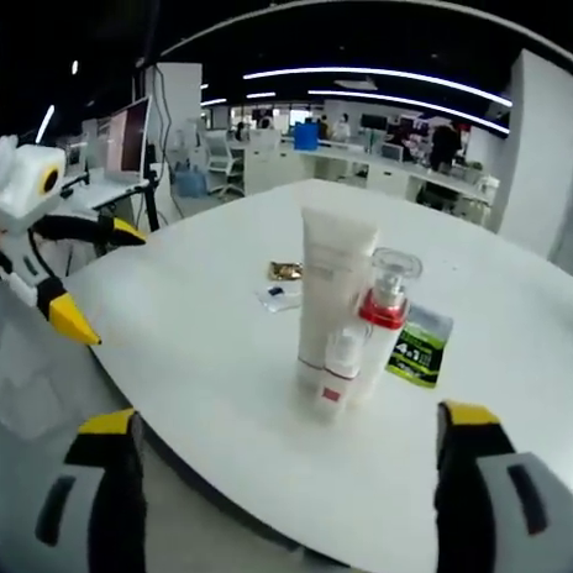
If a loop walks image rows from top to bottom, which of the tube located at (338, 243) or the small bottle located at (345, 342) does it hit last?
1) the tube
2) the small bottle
2) the small bottle
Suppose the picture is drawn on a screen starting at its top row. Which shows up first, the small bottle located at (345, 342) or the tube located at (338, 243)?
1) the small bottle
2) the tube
2) the tube
